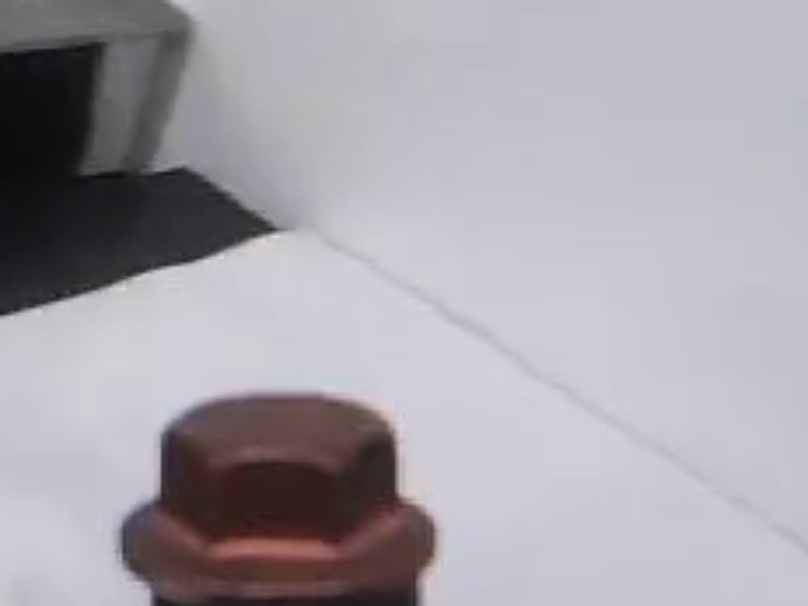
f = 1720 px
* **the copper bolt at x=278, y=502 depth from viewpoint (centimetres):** 10.2
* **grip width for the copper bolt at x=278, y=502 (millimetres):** 15
